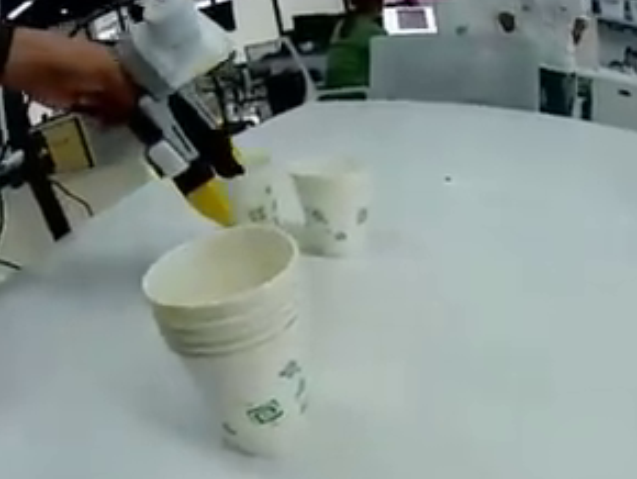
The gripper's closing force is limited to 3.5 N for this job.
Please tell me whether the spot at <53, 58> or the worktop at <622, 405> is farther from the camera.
The spot at <53, 58>.
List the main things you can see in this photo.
There are white paper cups on a white table, a hand holding a gripper with yellow tips, and a room with furniture in the background.
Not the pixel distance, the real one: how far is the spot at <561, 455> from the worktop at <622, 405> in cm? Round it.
Approx. 7 centimeters.
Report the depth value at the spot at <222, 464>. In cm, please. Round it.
Approx. 24 centimeters.
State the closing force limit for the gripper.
The gripper's closing force limit is 3.5 N.
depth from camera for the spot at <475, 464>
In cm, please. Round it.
Approx. 22 centimeters.
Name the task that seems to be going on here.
Picking up and stacking paper cups
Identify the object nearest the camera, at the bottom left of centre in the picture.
It is a stack of white paper cups with small green markings.
